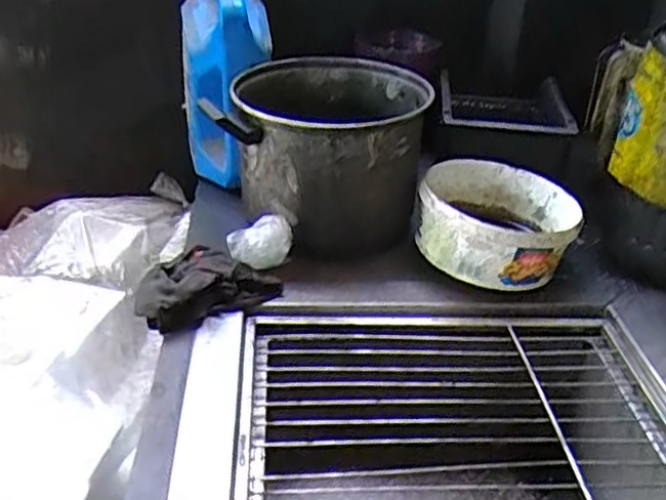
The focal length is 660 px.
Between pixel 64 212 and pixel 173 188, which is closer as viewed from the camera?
pixel 64 212

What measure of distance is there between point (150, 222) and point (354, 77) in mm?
492

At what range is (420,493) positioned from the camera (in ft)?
1.909

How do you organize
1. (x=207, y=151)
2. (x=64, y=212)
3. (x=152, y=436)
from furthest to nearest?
(x=64, y=212)
(x=207, y=151)
(x=152, y=436)

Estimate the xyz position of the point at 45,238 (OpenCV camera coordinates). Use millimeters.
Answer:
(-506, -21, 1161)

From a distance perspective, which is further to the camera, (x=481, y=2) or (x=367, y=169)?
(x=481, y=2)

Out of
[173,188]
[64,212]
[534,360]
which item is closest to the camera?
[534,360]

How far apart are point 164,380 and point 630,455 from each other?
1.522 ft

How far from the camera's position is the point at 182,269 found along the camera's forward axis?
722 millimetres

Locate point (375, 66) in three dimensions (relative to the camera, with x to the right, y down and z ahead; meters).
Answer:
(0.059, -0.257, 0.922)

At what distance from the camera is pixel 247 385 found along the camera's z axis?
2.173 ft

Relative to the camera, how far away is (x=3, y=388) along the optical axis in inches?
31.47

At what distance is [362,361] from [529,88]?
0.662 m

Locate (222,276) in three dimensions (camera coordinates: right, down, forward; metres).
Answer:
(-0.124, 0.029, 0.742)

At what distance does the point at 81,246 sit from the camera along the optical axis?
45.71 inches

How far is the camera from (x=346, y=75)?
3.131 feet

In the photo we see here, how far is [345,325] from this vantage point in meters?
0.764

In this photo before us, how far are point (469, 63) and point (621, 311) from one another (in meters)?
0.695

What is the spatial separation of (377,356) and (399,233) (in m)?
0.215

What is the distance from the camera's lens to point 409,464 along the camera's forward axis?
1.995 ft

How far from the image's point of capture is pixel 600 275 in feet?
2.792

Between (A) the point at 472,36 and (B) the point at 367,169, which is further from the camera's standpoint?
(A) the point at 472,36

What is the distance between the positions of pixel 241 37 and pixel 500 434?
0.628 m
